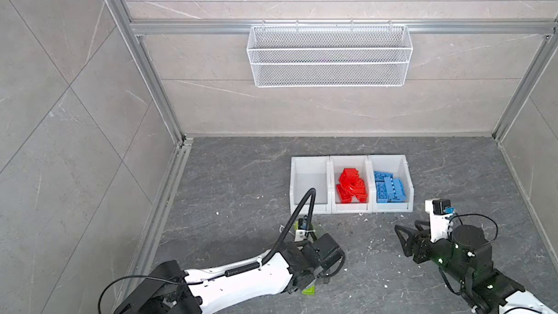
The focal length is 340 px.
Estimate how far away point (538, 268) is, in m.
0.917
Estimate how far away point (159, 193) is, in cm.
114.1
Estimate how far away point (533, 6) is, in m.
0.916
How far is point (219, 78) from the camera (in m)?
1.082
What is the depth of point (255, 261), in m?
0.554
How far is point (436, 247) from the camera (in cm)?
72.1
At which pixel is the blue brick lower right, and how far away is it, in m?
(390, 189), 1.013 m
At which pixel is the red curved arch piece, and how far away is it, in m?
(350, 185), 1.012 m
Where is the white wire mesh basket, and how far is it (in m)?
(277, 59), 0.903 m
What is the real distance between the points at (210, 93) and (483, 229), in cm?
96.2
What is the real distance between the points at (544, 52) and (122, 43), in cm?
121.6
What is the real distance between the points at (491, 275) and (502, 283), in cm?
3.6
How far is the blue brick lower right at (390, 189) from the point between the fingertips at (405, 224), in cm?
19.7
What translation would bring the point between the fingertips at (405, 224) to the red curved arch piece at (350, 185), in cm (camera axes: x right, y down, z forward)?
-12.1, -8.6, 18.3
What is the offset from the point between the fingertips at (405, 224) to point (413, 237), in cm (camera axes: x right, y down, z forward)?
-0.6, 1.1, -9.8
